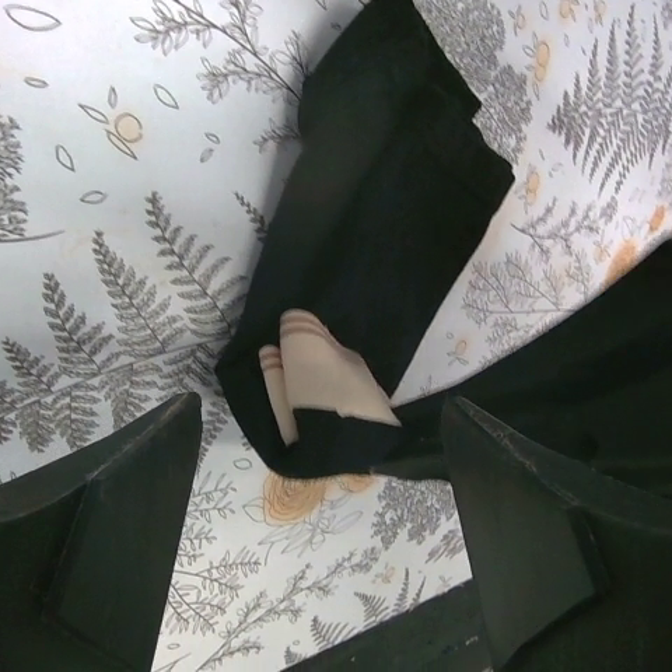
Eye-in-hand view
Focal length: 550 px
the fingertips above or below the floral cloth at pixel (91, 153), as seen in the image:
below
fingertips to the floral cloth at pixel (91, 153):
9.2 cm
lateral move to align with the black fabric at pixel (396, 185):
right by 2.7 cm
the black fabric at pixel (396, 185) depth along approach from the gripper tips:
9.3 cm
